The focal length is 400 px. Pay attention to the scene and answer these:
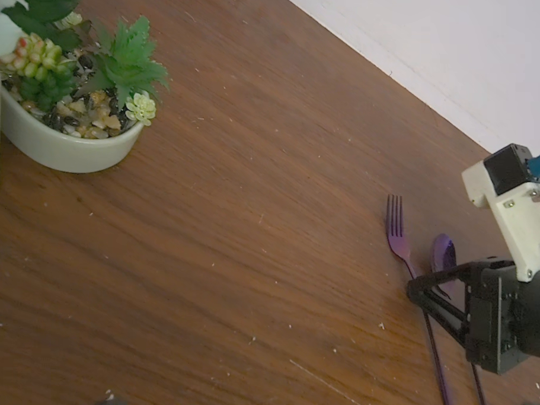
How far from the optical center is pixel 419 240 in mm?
440

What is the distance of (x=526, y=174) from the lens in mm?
271

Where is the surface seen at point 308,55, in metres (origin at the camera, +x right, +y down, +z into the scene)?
(0.055, -0.185, 0.525)

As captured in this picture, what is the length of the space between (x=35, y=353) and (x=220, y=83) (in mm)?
269

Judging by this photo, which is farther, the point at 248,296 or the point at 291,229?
the point at 291,229

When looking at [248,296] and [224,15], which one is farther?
[224,15]

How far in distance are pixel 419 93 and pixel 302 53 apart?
0.21 meters

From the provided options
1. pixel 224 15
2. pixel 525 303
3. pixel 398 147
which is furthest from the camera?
pixel 398 147

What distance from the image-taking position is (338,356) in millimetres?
319

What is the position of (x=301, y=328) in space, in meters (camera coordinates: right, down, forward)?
(0.027, 0.091, 0.317)

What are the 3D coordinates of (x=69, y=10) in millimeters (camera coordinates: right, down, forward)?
(-112, -102, 236)

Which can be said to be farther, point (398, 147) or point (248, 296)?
point (398, 147)

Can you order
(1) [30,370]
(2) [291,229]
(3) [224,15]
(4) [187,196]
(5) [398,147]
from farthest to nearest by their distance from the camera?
(5) [398,147] > (3) [224,15] > (2) [291,229] > (4) [187,196] > (1) [30,370]

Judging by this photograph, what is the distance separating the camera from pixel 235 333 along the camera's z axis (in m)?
0.29

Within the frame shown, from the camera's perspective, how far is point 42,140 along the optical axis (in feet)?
0.86

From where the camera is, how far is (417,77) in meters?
0.58

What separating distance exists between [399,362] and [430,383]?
0.123 ft

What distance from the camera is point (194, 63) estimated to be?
1.333 feet

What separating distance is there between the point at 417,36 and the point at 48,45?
1.592ft

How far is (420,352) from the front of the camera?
364mm

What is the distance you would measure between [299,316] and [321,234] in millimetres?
83

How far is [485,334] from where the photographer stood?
27.5cm

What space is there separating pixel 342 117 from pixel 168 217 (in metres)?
0.27
